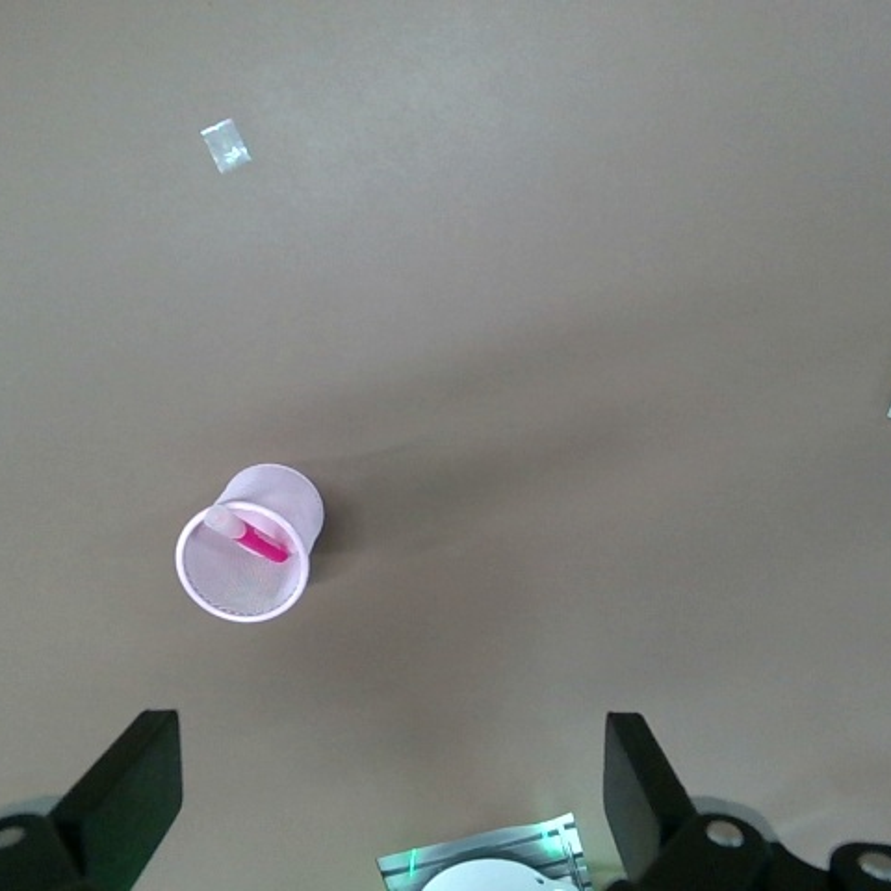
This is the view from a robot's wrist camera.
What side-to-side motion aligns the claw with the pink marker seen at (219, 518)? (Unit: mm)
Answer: left by 138 millimetres
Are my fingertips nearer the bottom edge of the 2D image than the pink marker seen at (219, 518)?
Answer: yes
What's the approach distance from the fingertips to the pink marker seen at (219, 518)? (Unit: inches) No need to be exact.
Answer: about 12 inches
